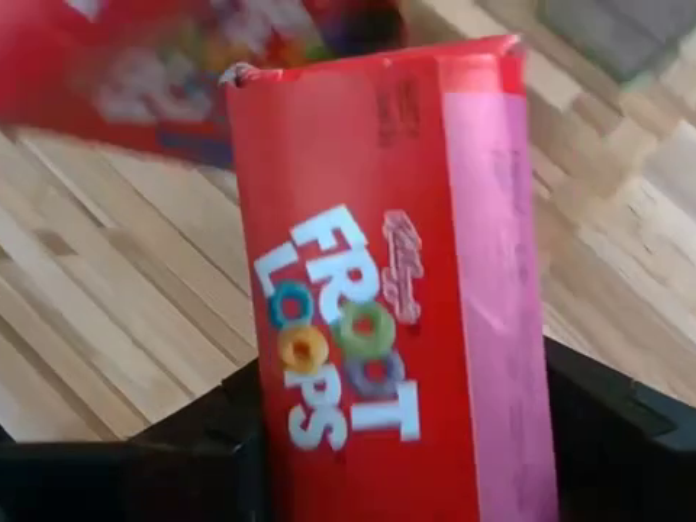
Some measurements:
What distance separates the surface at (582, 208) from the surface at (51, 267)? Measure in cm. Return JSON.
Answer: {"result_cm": 23.7}
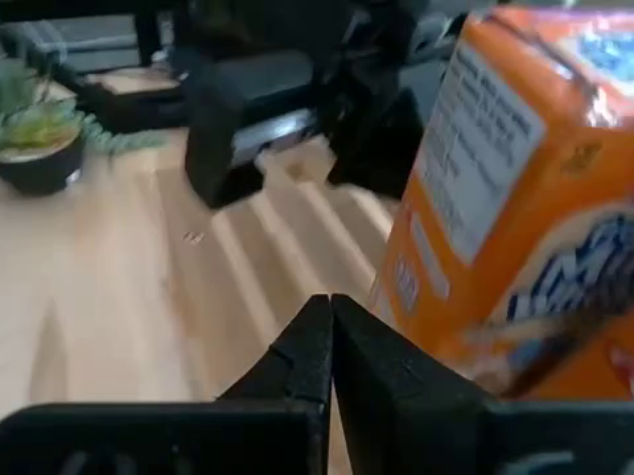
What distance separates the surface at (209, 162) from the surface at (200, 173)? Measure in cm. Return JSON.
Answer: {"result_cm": 0.8}
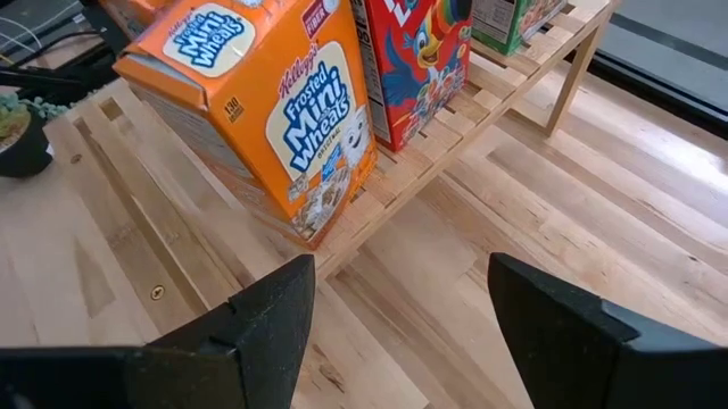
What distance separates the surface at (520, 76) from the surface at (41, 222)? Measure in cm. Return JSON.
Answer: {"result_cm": 57.0}
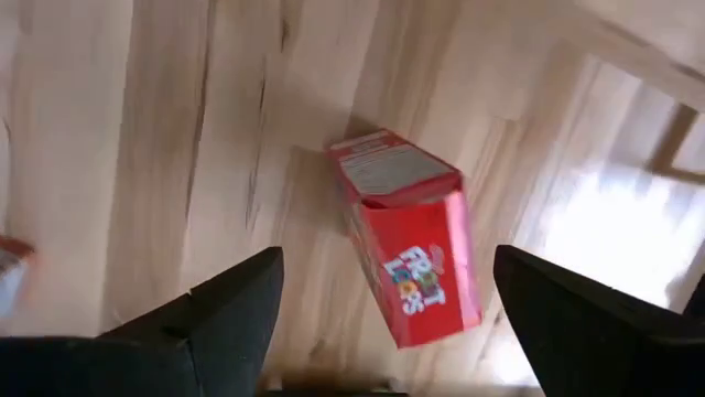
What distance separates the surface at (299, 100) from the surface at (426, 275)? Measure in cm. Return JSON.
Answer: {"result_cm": 14.5}
